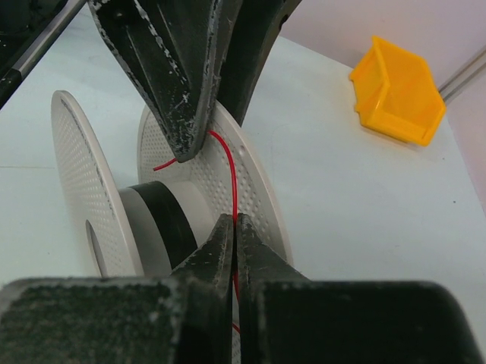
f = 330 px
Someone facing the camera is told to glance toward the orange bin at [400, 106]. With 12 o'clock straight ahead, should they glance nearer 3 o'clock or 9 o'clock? 9 o'clock
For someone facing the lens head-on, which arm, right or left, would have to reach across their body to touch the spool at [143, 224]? Left
